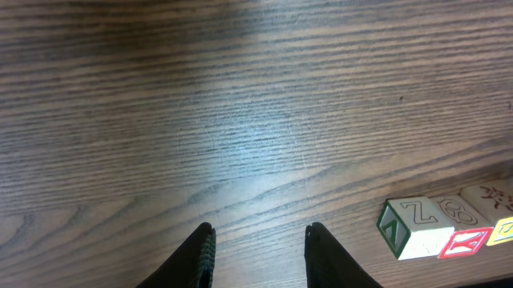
<question>Is the small wooden block @ [415, 229] within 2 in of the gripper's line of approach? Answer yes or no.</question>
<answer>No</answer>
<question>How far is the ladybug drawing beyond where the jaws currently end, along the gripper axis? Reply in plain English.</question>
<answer>The approach depth from the fingertips to the ladybug drawing is about 3.1 in.</answer>
<question>Which way to the ladybug drawing from the tool tip, left or right? Reply in plain English.</question>
<answer>For alignment with the ladybug drawing, the direction of travel is right.</answer>
<question>How should I move, left or right, to get my gripper in line with the cream-faced block @ [473, 227]? Reply in plain English.</question>
<answer>The lateral correction needed for the cream-faced block @ [473, 227] is to the right.</answer>
